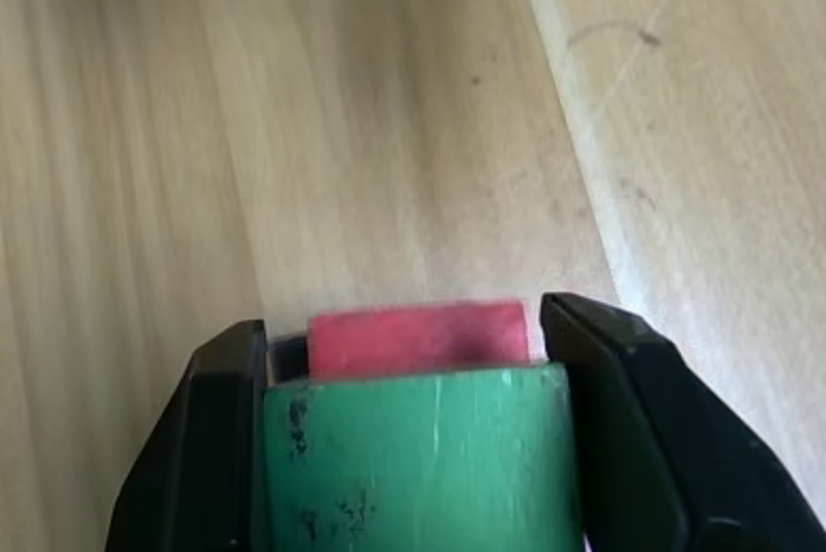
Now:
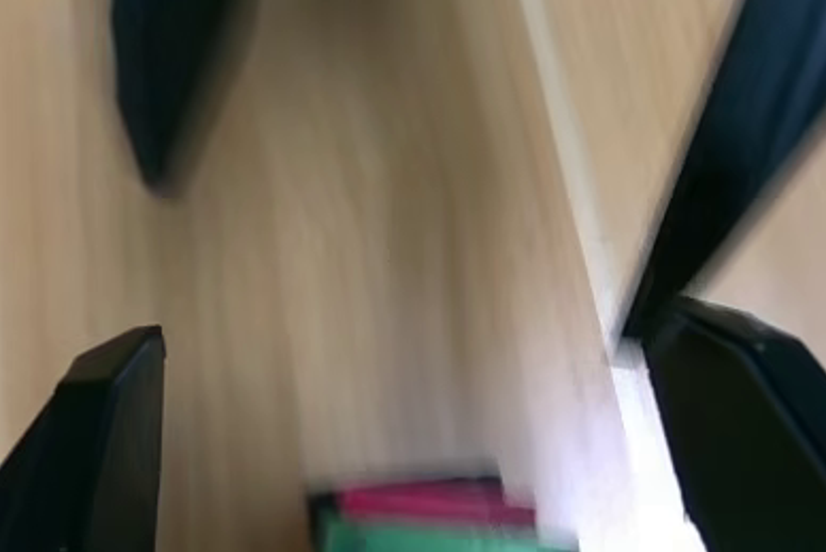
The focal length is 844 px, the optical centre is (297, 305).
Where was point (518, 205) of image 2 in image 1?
[480, 15]
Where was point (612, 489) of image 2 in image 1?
hidden
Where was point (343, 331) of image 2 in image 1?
[296, 164]
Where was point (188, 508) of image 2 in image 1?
[136, 371]
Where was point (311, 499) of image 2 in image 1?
[275, 350]
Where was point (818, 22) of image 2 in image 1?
moved
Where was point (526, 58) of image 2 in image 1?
out of view
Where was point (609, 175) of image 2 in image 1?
out of view
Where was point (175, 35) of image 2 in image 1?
out of view
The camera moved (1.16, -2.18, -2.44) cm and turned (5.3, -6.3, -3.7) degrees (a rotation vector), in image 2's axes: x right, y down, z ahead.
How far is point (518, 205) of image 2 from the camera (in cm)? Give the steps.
Match in image 1: (480, 15)
Lens distortion: small
With the camera's turn undone = (480, 15) rotated by (-5.3, 6.3, 3.7) degrees = (590, 108)
Parallax in y = 108 - 205 = -97 px
Pixels from centre = 108 - 305 = -197 px
Depth = (focal length * move down - pixels from centre * move ahead) / parallax = (844 * (-2.18) - (-197) * (-2.44)) / (-97) = (-1839.92 - 480.68) / (-97) = -2320.6 / (-97) = 23.9 cm
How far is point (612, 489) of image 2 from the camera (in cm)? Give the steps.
Match in image 1: hidden, so can't triangulate
Estimated depth: about 21.4 cm
